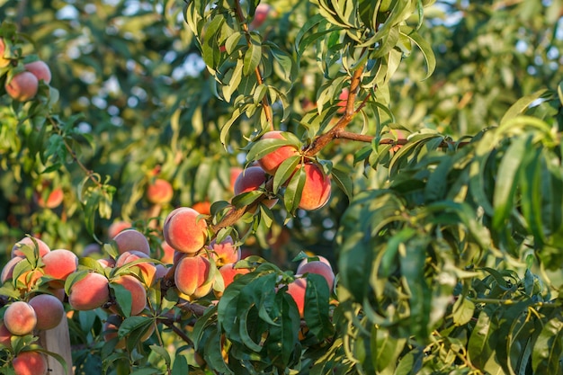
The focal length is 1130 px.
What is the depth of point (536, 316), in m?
1.52
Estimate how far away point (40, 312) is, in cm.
174.9
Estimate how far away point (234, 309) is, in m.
1.58
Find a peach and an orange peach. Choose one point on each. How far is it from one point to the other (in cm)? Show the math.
Peach: pixel (185, 230), depth ≈ 171.3 cm
Orange peach: pixel (315, 187), depth ≈ 165.7 cm
Difference across the image ≈ 20.6 cm
Depth difference = 171.3 - 165.7 = 5.6 cm
Total distance = sqrt(difference across the image^2 + depth difference^2) = sqrt(20.6^2 + 5.6^2) = 21.3 cm
